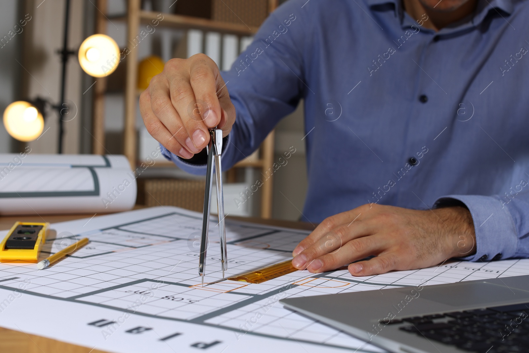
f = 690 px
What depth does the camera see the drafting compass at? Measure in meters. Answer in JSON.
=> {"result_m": 0.71}
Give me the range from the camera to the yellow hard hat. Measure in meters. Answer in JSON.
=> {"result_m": 1.96}
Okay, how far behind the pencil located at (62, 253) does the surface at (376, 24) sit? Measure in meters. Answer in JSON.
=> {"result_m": 0.41}
